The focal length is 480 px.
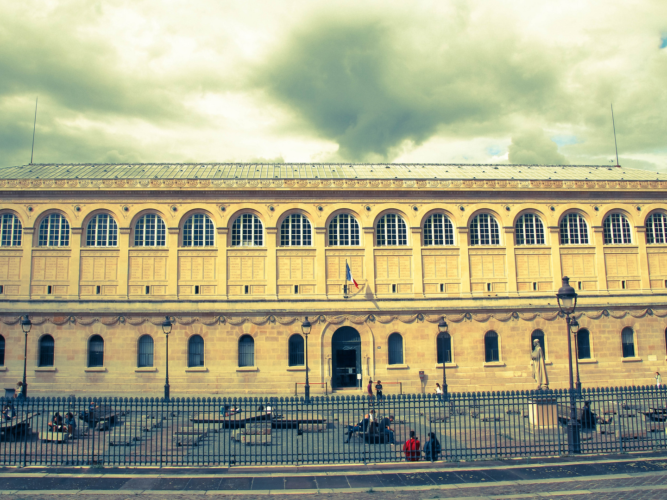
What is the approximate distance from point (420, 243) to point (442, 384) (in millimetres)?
10136

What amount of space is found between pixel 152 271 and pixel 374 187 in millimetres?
17273

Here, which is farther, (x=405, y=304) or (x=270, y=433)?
(x=405, y=304)

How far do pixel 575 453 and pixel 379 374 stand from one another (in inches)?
721

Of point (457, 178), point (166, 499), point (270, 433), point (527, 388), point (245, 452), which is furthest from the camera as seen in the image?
point (457, 178)

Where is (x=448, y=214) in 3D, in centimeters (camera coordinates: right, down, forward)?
(870, -269, 3658)

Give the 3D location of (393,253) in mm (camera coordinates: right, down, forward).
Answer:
(4421, 288, 35511)

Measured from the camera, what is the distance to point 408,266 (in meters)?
35.4

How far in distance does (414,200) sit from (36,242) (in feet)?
91.5

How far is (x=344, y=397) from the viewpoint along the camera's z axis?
22.8m

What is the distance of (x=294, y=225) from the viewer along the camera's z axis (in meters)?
35.6

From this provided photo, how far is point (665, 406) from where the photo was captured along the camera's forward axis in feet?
68.8

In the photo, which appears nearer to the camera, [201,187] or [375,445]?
[375,445]

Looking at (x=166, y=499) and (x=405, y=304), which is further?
(x=405, y=304)

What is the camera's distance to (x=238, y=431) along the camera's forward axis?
767 inches

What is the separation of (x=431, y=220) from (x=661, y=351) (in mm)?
19414

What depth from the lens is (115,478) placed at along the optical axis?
45.5ft

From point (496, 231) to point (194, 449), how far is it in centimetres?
2752

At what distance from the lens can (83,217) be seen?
1361 inches

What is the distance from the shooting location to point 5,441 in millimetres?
15251

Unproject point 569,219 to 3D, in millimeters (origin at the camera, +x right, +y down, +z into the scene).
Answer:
(18329, -2356, 37510)

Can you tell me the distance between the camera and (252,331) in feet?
110

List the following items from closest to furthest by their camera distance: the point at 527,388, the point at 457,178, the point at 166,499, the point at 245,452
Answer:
the point at 166,499, the point at 245,452, the point at 527,388, the point at 457,178
